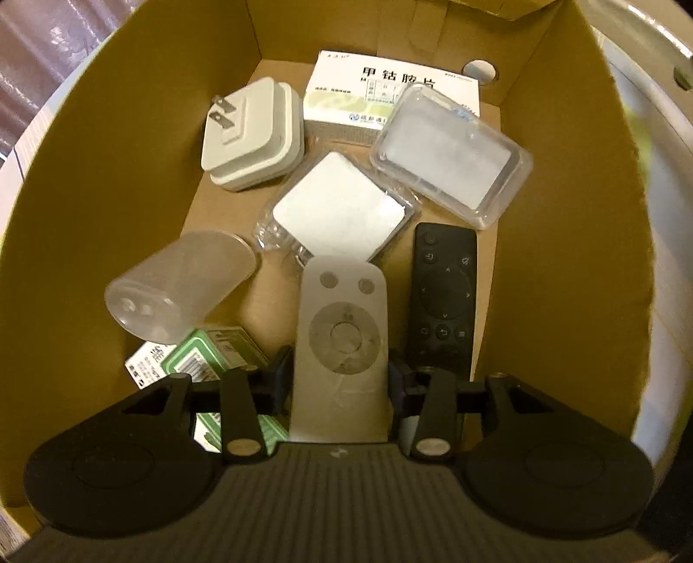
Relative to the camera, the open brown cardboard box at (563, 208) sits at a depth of 12.1 cm.
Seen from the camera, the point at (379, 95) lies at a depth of 18.1 cm.
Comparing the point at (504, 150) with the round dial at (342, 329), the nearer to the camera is the round dial at (342, 329).
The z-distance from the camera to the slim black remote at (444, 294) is 17.0 cm.
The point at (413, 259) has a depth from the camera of 18.1 cm.
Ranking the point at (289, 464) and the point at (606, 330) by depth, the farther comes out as the point at (606, 330).
